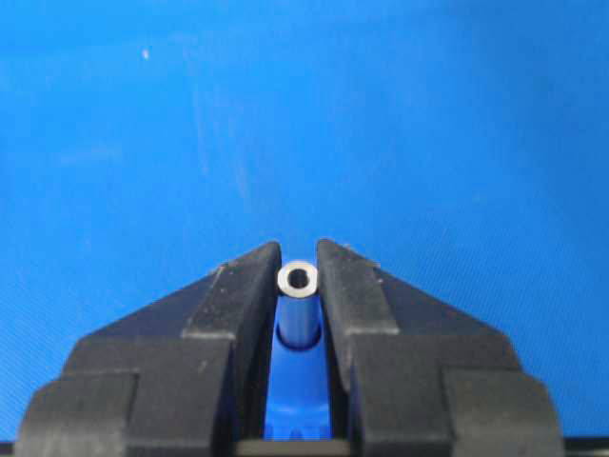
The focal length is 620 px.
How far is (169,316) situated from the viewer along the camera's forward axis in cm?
9.5

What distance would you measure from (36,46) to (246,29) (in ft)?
0.332

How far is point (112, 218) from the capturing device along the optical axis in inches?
9.80

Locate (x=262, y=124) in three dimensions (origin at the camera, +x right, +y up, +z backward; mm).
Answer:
(-17, 50, -276)

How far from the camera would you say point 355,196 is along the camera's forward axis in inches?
10.13

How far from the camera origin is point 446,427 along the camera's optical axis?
0.070m

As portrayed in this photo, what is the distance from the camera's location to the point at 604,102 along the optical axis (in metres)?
0.288

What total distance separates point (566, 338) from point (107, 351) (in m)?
0.193

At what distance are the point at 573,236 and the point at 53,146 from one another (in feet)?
0.725

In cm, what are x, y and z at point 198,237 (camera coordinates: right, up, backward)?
(-4.1, 0.0, -24.5)

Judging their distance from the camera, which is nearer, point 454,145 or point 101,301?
point 101,301

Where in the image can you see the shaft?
(298, 300)

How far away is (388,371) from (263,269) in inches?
2.07

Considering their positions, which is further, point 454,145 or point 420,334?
point 454,145

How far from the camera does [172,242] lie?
24.4 centimetres

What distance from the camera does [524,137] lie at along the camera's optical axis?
0.276m

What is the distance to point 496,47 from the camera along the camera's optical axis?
11.99 inches

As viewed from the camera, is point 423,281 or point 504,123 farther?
point 504,123
